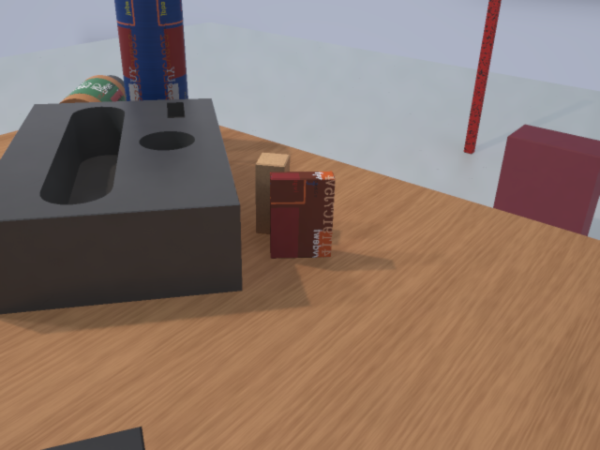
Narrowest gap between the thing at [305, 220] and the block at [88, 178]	2.1 cm
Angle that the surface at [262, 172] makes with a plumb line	0°
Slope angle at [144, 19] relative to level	90°
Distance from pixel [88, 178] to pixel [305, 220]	17.5 cm
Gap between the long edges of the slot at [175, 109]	1.3 cm
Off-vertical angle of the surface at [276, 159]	89°
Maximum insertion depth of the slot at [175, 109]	1.1 cm
